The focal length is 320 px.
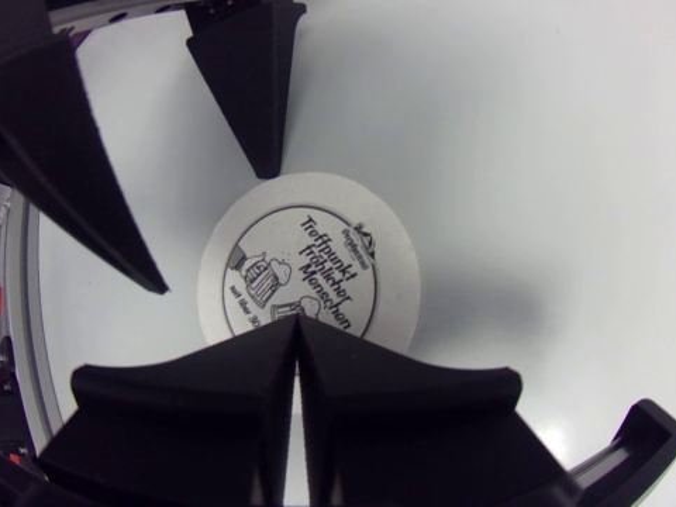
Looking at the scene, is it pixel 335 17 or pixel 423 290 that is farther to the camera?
pixel 335 17

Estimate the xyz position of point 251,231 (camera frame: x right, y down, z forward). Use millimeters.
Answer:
(-39, -10, 140)

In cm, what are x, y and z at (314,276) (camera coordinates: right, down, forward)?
(-0.9, 0.9, 13.0)

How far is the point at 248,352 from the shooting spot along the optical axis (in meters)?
0.081

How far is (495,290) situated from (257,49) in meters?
0.129

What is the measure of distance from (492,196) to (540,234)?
0.024 metres

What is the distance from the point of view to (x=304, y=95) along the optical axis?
0.145 meters

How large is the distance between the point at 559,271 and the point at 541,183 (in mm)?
34

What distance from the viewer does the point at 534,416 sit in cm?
9.2

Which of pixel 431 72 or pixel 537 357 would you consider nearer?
pixel 537 357

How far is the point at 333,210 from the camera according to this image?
0.426 feet

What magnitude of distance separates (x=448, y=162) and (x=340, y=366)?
8.9 cm

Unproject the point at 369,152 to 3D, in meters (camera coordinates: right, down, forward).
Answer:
(0.014, -0.042, 0.129)

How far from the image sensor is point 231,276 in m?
0.140

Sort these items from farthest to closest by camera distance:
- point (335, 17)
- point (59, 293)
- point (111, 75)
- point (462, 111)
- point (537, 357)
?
point (111, 75), point (59, 293), point (335, 17), point (462, 111), point (537, 357)

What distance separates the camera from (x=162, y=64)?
19.9 centimetres

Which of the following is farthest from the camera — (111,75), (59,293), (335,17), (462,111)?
(111,75)

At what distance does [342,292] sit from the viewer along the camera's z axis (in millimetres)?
123

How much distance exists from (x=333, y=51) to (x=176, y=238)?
131 millimetres

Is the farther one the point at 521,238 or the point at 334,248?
the point at 334,248

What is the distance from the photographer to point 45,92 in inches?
1.40

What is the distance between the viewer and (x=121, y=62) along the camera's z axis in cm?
23.4
